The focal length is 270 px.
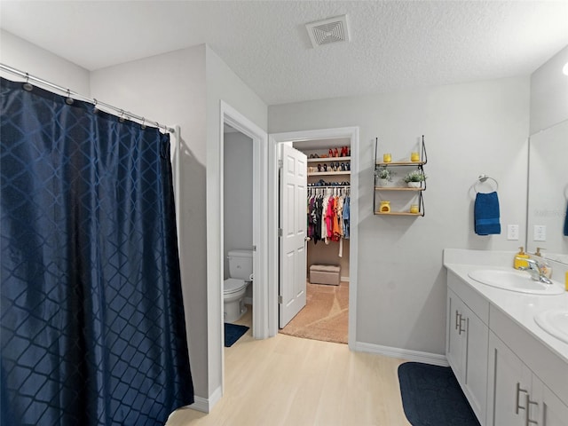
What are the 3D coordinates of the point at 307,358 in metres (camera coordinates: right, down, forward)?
(0.21, 1.32, 2.43)

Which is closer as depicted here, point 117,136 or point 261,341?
point 117,136

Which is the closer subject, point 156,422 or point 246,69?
point 156,422

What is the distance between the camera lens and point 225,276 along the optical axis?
12.3ft

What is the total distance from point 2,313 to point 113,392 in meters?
0.72

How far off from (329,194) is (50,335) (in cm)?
384

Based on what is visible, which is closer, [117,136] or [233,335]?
[117,136]

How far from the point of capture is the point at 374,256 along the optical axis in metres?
2.47

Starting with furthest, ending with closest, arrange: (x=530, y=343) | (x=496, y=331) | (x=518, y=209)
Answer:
(x=518, y=209), (x=496, y=331), (x=530, y=343)

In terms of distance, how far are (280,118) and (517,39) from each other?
5.98 ft

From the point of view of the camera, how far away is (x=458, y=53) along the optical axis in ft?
5.88

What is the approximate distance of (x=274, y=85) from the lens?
2.31 metres

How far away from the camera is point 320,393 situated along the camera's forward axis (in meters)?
1.99

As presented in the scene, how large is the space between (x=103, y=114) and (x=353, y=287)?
2.30 metres

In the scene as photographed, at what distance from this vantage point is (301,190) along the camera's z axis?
134 inches

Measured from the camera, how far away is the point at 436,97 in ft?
7.47

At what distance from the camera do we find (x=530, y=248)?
2.05 metres

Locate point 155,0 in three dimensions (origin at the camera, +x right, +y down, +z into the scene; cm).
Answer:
(-65, -108, 136)

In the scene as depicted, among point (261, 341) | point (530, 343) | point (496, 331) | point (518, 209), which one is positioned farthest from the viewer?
point (261, 341)

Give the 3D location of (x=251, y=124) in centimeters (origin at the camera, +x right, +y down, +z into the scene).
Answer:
(-29, -78, 236)

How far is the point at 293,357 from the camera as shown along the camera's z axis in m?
2.45

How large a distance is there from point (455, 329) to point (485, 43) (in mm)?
1978

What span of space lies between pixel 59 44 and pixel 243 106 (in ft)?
4.13
